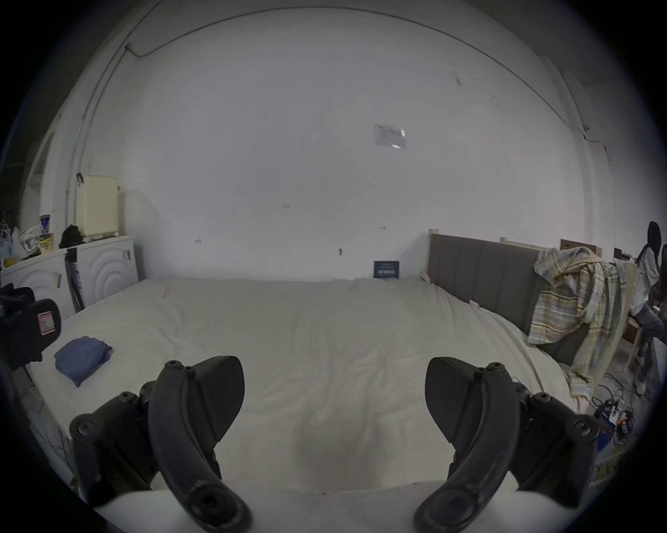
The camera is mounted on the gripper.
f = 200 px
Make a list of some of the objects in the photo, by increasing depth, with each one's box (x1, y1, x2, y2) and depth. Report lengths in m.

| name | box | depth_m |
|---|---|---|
| gray upholstered headboard | [427, 234, 588, 365] | 0.569 |
| dark blue box | [373, 261, 400, 279] | 1.271 |

